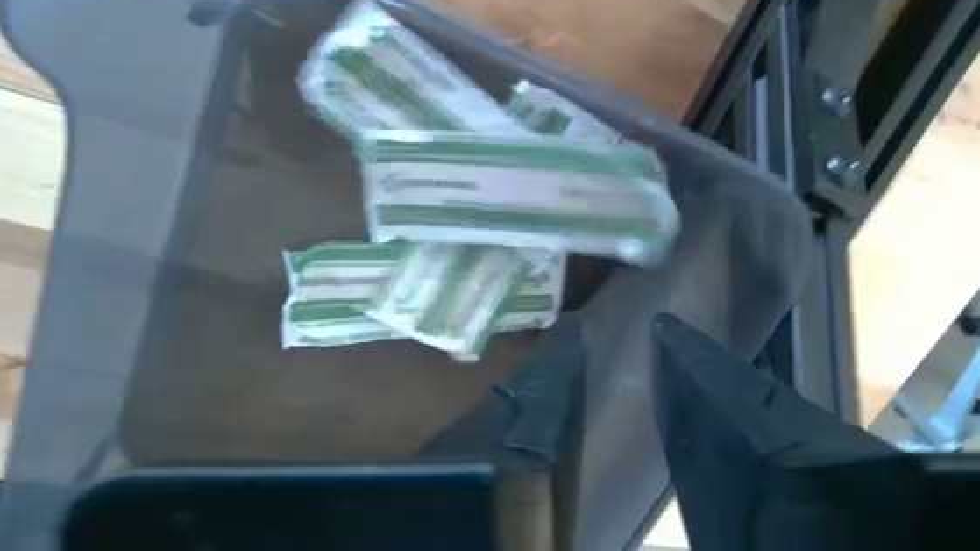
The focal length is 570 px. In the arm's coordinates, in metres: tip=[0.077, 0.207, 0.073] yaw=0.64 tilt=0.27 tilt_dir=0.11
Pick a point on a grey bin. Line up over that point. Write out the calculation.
Grey bin: pixel (156, 365)
Where the gripper would land: (565, 216)
Error right in the picture ≈ -0.128 m
Error up in the picture ≈ -0.055 m
Picture right, in the arm's axes = (cos(yaw), sin(yaw)) = (cos(0.64), sin(0.64)) = (0.802, 0.597)
Picture up, in the arm's axes = (-sin(yaw), cos(yaw)) = (-0.597, 0.802)
Move = error right × picture right + error up × picture up = -0.128 × (0.802, 0.597) + (-0.055) × (-0.597, 0.802) = (-0.070, -0.121) m
Goal = tip + move = (0.077, 0.207) + (-0.070, -0.121) = (0.007, 0.086) m
Distance to move = √((-0.070)² + (-0.121)²) = 0.140 m
Already lined up (within 0.02 m)? 0.140 ≥ 0.02, so no
